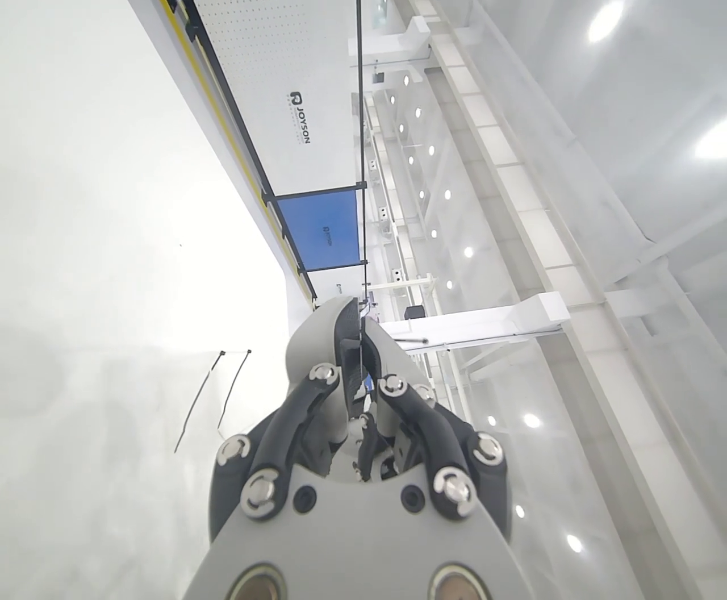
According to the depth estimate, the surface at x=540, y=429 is 3.23 m from the camera.
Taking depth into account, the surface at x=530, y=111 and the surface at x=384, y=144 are 3.55 m apart.
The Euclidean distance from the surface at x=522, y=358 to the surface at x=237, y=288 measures 3.91 m.
